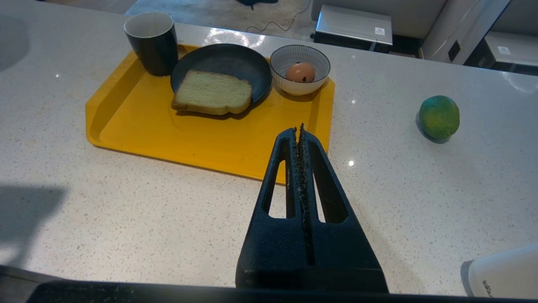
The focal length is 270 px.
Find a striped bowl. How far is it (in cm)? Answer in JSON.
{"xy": [292, 54], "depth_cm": 54.1}
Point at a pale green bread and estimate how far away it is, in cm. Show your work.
Pixel: (212, 93)
Opposite edges: (178, 89), (251, 97)
Apparent size = √((251 − 178)² + (97 − 89)²) = 73 px
Physical size ≈ 13.5 cm
Distance = focal length × physical size ÷ apparent size = 270 × 13.5 ÷ 73 = 49.9 cm
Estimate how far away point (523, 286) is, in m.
0.27
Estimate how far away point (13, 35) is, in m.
0.64
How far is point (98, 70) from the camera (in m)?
0.57
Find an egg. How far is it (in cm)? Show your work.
Pixel: (299, 74)
Opposite edges: (287, 70), (314, 73)
Apparent size = √((314 − 287)² + (73 − 70)²) = 27 px
Physical size ≈ 5.4 cm
Distance = focal length × physical size ÷ apparent size = 270 × 5.4 ÷ 27 = 54.0 cm
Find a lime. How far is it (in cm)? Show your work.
Pixel: (439, 110)
Opposite edges: (439, 95), (439, 138)
Apparent size = 138 − 95 = 43 px
Physical size ≈ 7.6 cm
Distance = focal length × physical size ÷ apparent size = 270 × 7.6 ÷ 43 = 47.7 cm
